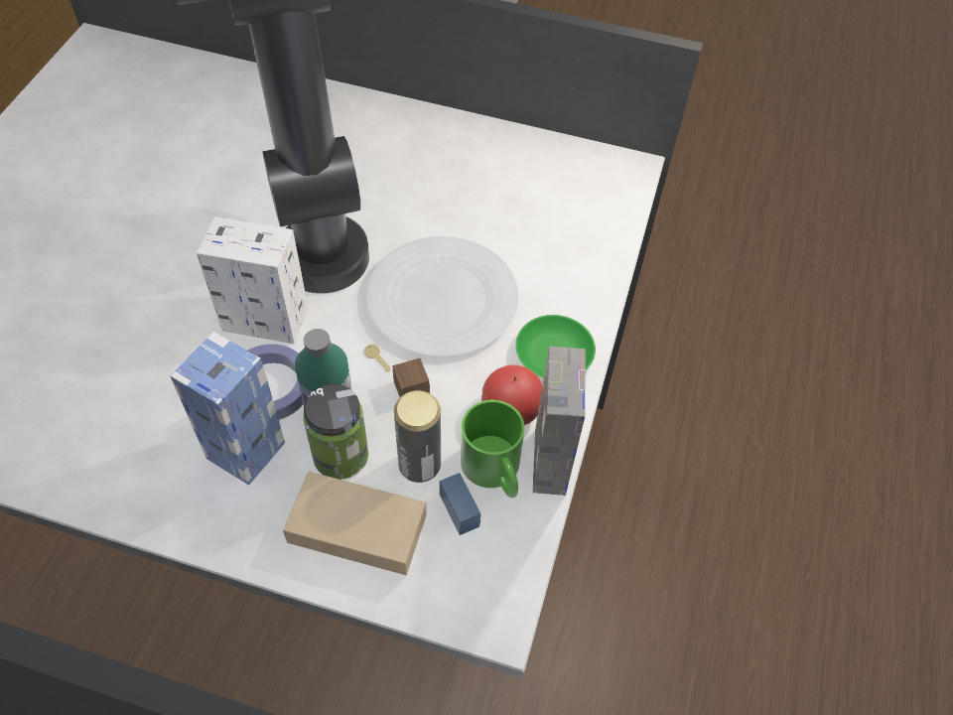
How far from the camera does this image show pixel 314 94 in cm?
108.9

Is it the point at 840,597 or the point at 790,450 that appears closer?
the point at 840,597

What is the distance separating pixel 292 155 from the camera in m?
1.134

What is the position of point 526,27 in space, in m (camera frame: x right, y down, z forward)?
(0.074, -0.486, 1.358)

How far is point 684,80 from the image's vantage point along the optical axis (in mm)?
1350

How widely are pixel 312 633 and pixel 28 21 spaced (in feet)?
7.089

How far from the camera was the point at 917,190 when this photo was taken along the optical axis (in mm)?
2536

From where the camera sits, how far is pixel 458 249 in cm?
133.3

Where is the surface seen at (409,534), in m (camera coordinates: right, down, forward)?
(-0.077, 0.203, 1.055)

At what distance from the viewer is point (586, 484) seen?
1995 mm

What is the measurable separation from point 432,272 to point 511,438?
0.299 meters

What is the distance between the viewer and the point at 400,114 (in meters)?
1.510

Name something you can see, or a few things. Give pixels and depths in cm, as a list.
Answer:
- plate (442, 296): 129.4 cm
- box (229, 406): 99.2 cm

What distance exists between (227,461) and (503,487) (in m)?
0.331

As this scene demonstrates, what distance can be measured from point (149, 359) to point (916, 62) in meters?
2.594

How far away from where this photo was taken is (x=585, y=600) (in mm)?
1848

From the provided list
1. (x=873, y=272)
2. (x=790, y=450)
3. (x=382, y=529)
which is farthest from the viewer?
(x=873, y=272)

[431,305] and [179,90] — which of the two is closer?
[431,305]
